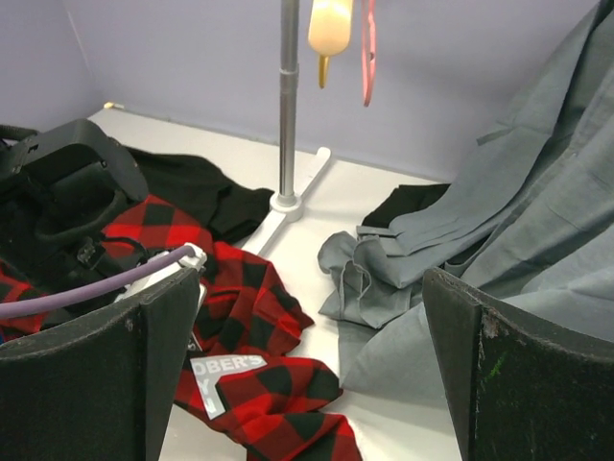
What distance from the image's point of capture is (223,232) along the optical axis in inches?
22.29

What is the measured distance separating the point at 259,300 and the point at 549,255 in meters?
0.33

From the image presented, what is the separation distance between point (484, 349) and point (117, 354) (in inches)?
3.59

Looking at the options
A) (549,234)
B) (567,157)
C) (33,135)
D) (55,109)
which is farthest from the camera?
(55,109)

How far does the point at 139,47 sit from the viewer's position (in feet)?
2.74

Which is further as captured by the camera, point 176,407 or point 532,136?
point 532,136

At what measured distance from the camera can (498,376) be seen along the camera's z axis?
0.09 meters

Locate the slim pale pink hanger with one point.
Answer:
[367,53]

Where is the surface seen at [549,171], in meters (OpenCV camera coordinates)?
(0.257, -0.070, 0.407)

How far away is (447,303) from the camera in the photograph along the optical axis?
12.4cm

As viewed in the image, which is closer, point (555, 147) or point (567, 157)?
point (567, 157)

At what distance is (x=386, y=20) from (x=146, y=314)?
2.207 ft

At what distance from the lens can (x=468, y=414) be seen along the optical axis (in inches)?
4.23

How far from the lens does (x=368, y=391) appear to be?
1.348 ft

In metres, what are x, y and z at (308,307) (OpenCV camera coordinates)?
(-0.007, 0.102, 0.533)

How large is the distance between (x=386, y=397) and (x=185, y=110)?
785 millimetres

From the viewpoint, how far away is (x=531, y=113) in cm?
50.4

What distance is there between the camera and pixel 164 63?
0.84 meters
